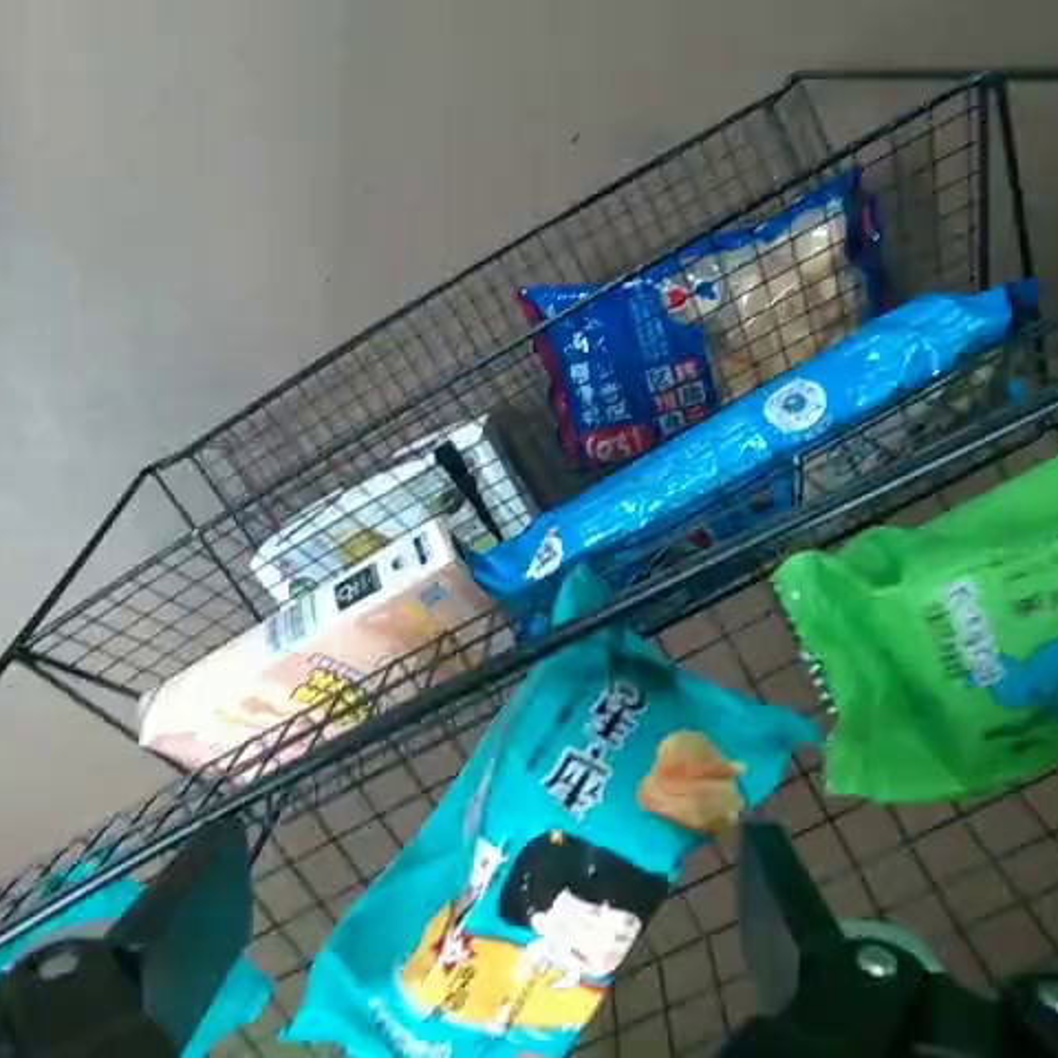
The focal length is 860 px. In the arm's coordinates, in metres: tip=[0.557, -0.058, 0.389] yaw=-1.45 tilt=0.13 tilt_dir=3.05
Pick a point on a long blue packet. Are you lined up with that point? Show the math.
Long blue packet: pixel (492, 935)
Spot straight below the gripper: (500, 831)
Error right in the image ≈ -0.001 m
Error up in the image ≈ -0.016 m
Image right, in the arm's axes = (cos(yaw), sin(yaw)) = (cos(-1.45), sin(-1.45)) = (0.121, -0.993)
Image up, in the arm's axes = (-sin(yaw), cos(yaw)) = (0.993, 0.121)
Move = error right × image right + error up × image up = -0.001 × (0.121, -0.993) + (-0.016) × (0.993, 0.121) = (-0.016, -0.001) m
Target = tip + move = (0.557, -0.058) + (-0.016, -0.001) = (0.541, -0.059) m
Length of the move = √((-0.016)² + (-0.001)²) = 0.016 m
Lined up (within 0.02 m)? 0.016 < 0.02, so yes
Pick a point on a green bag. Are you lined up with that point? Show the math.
Green bag: pixel (992, 640)
Spot straight below the gripper: (500, 831)
Error right in the image ≈ 0.081 m
Error up in the image ≈ 0.039 m
Image right, in the arm's axes = (cos(yaw), sin(yaw)) = (cos(-1.45), sin(-1.45)) = (0.121, -0.993)
Image up, in the arm's axes = (-sin(yaw), cos(yaw)) = (0.993, 0.121)
Move = error right × image right + error up × image up = 0.081 × (0.121, -0.993) + 0.039 × (0.993, 0.121) = (0.049, -0.076) m
Target = tip + move = (0.557, -0.058) + (0.049, -0.076) = (0.606, -0.134) m
Length of the move = √(0.049² + (-0.076)²) = 0.090 m
Lined up (within 0.02 m)? 0.090 ≥ 0.02, so no
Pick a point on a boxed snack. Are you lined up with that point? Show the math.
Boxed snack: pixel (303, 666)
Spot straight below the gripper: (500, 831)
Error right in the image ≈ -0.096 m
Error up in the image ≈ -0.045 m (measured parallel to the ground, though from here the point appears above the landing spot)
Image right, in the arm's axes = (cos(yaw), sin(yaw)) = (cos(-1.45), sin(-1.45)) = (0.121, -0.993)
Image up, in the arm's axes = (-sin(yaw), cos(yaw)) = (0.993, 0.121)
Move = error right × image right + error up × image up = -0.096 × (0.121, -0.993) + (-0.045) × (0.993, 0.121) = (-0.056, 0.090) m
Target = tip + move = (0.557, -0.058) + (-0.056, 0.090) = (0.501, 0.032) m
Length of the move = √((-0.056)² + 0.090²) = 0.106 m
Lined up (within 0.02 m)? 0.106 ≥ 0.02, so no
